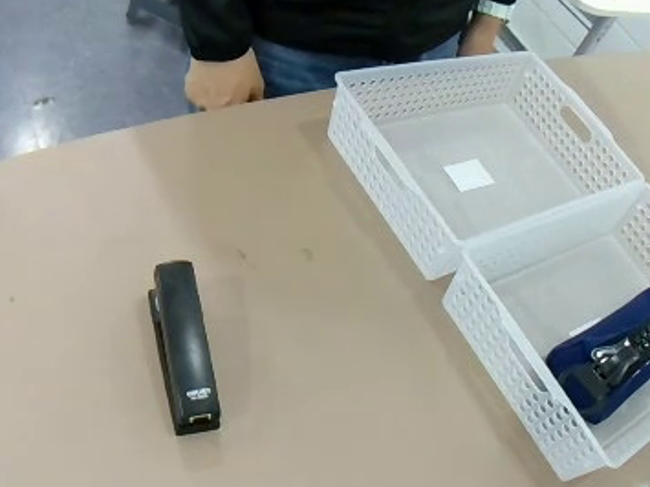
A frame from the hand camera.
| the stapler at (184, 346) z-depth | 42.0cm |
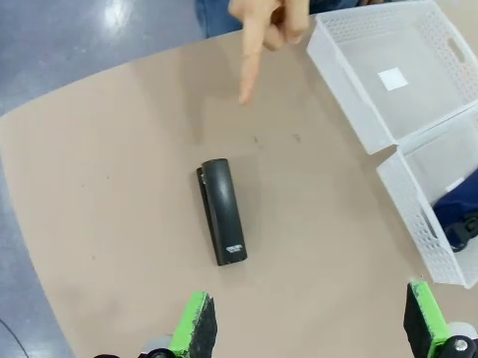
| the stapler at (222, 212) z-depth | 36.4cm |
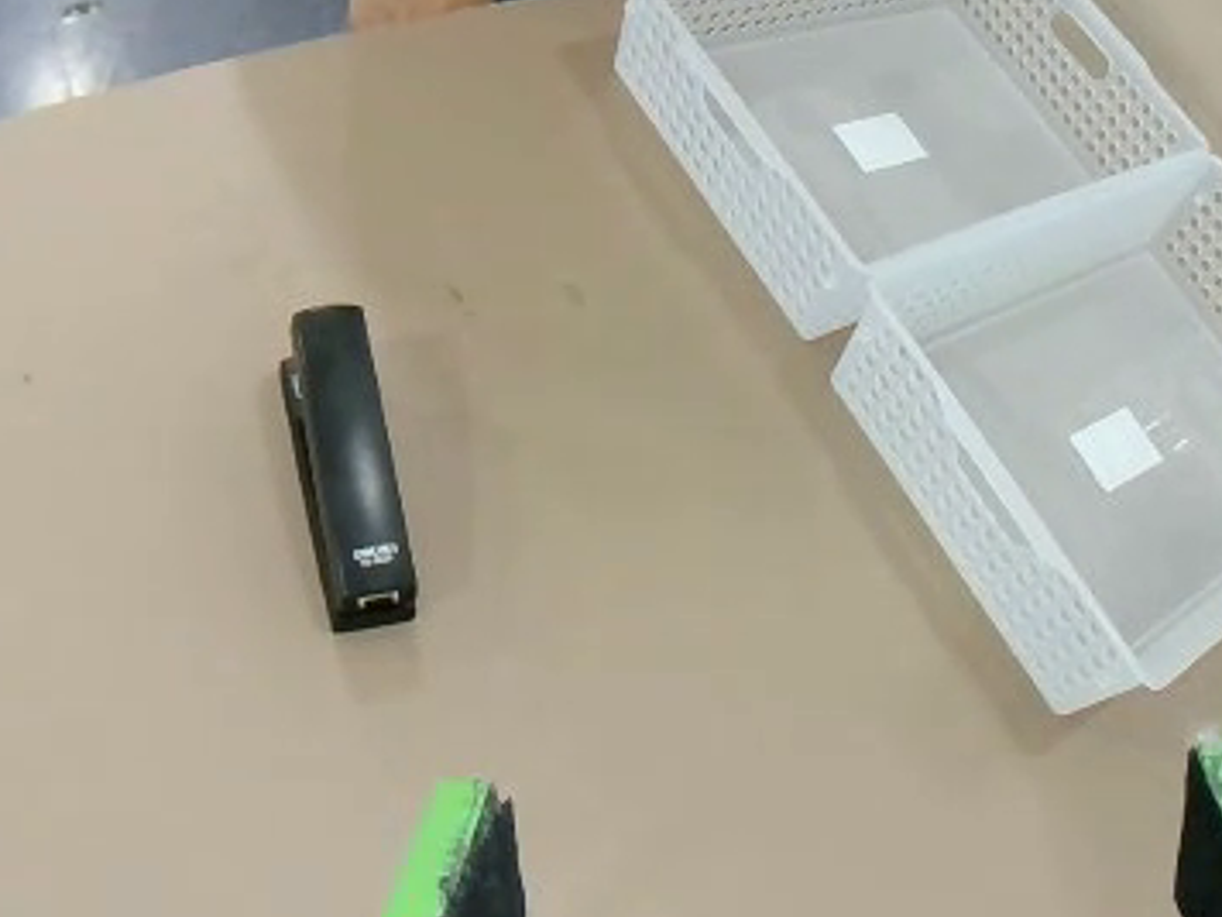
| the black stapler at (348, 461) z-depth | 42.1cm |
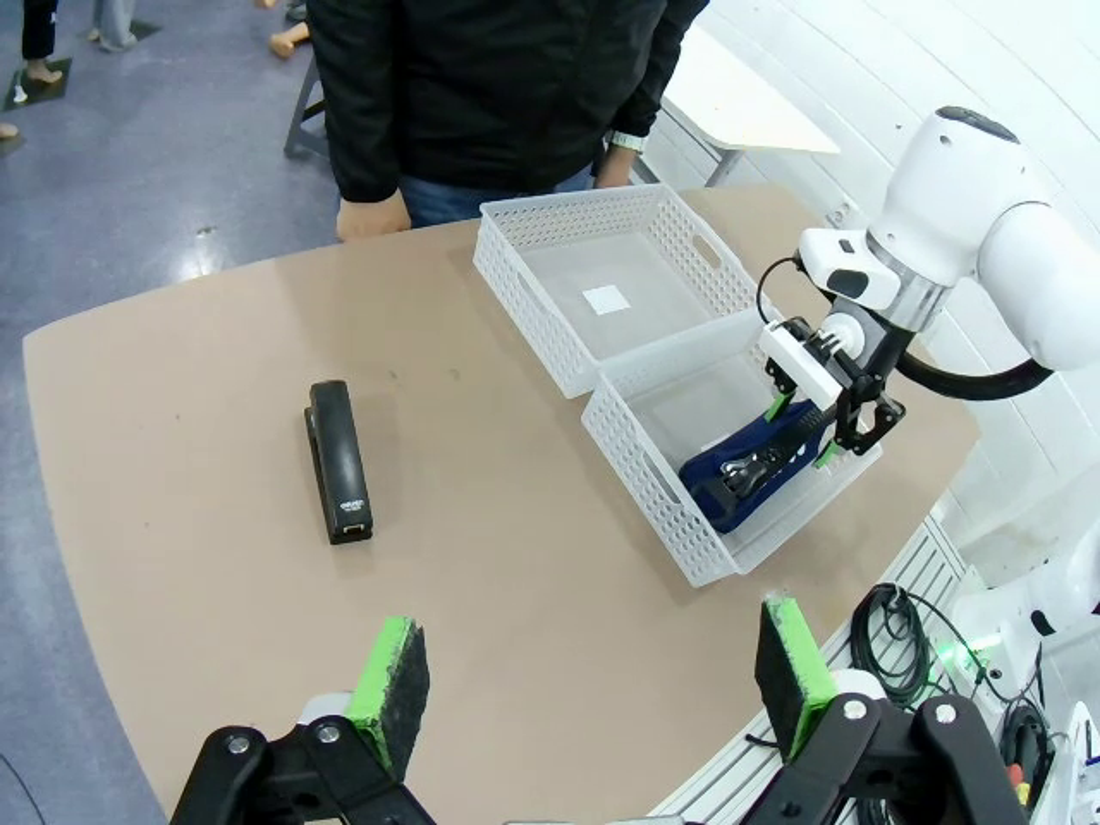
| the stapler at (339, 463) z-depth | 41.9cm |
